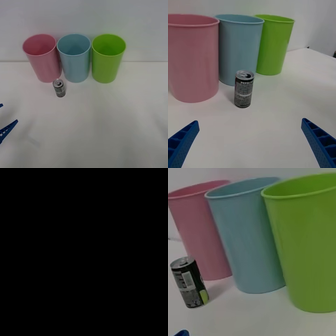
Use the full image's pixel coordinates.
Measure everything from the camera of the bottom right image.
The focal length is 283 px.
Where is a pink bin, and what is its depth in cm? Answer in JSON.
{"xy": [198, 229], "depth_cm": 66.6}
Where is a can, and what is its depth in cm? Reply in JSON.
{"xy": [189, 282], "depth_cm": 58.3}
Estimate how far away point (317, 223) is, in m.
0.437
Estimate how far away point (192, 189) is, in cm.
76.2
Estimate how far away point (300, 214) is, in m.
0.434
